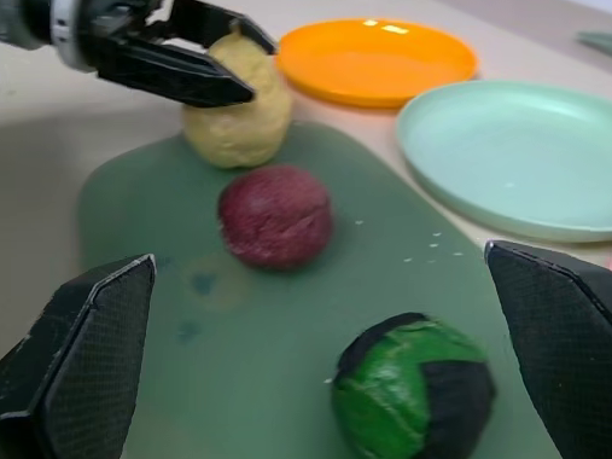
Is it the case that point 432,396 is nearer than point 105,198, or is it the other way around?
point 432,396

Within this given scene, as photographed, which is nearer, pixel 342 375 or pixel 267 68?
pixel 342 375

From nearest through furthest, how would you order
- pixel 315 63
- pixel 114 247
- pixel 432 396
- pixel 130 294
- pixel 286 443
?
pixel 130 294, pixel 432 396, pixel 286 443, pixel 114 247, pixel 315 63

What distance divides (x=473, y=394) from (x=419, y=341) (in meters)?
0.025

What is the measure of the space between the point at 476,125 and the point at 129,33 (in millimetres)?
268

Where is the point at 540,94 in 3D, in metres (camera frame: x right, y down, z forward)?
(0.196, -0.113, 0.413)

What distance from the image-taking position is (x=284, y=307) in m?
0.244

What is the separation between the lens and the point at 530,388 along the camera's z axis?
88 millimetres

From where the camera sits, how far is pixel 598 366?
7.0cm

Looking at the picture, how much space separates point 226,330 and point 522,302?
166 millimetres

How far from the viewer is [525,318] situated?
0.293ft

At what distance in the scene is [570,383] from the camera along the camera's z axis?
7.6 cm

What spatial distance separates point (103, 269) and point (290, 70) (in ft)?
1.349

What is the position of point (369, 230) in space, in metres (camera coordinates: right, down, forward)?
(0.038, 0.000, 0.291)

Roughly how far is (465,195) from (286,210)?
14.2 cm

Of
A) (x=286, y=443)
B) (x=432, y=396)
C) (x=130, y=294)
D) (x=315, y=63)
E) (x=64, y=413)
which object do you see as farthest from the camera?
(x=315, y=63)

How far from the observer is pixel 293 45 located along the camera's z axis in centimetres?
50.9

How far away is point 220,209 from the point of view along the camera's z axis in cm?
24.6

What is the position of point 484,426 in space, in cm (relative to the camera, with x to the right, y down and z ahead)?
(6.2, 6.9, 16.8)

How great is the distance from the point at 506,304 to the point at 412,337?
0.076m

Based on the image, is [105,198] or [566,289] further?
[105,198]

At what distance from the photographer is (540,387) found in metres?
0.084

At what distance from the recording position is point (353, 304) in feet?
0.809
